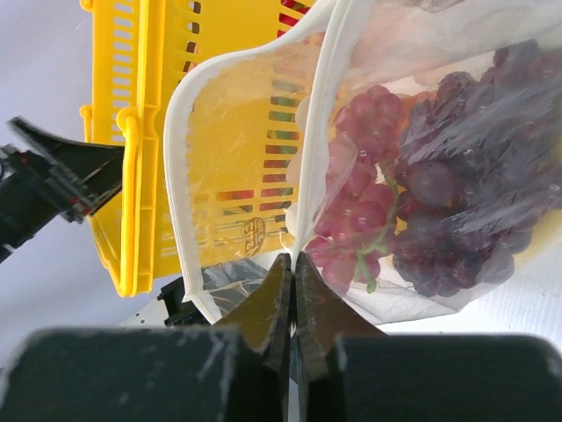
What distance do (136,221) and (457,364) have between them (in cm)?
28.9

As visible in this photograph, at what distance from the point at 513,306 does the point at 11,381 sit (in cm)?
31.5

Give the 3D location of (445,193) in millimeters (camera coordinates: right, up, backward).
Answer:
(77, 8, -176)

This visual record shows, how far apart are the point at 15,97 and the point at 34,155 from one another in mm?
416

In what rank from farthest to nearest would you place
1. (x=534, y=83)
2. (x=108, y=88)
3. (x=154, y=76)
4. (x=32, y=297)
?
(x=32, y=297) > (x=108, y=88) > (x=154, y=76) > (x=534, y=83)

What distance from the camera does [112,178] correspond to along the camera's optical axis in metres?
0.392

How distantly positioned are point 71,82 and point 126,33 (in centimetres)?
23.5

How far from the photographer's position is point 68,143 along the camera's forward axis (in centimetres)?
37.2

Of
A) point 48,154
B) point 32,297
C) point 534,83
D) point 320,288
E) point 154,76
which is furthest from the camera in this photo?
point 32,297

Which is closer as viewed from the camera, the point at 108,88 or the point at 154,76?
the point at 154,76

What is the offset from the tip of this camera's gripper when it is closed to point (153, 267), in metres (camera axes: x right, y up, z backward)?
(-0.106, -0.027, -0.158)

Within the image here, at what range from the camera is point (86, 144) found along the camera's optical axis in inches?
15.15

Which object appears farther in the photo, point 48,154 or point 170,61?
point 48,154

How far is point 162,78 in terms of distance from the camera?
289mm

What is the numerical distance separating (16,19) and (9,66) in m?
0.075

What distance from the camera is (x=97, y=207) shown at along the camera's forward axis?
379mm

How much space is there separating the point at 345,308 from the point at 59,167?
360 millimetres

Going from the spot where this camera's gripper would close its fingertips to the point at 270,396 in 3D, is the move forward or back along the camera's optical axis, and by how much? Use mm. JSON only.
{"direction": "back", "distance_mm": 94}

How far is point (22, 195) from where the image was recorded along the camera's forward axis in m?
0.360

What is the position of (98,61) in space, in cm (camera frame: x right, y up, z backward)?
(-24.4, 20.1, -51.6)

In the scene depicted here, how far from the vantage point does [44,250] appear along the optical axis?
78.0 cm

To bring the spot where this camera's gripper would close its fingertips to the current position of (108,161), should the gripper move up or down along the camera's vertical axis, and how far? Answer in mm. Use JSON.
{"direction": "up", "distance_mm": 68}

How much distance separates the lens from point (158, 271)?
0.312 m

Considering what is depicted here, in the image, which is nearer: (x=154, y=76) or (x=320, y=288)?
(x=320, y=288)

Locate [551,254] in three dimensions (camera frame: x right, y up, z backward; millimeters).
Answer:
(182, -29, -249)

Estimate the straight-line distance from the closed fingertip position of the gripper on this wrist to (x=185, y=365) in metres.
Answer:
0.118

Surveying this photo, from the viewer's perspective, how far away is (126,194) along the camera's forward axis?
0.946ft
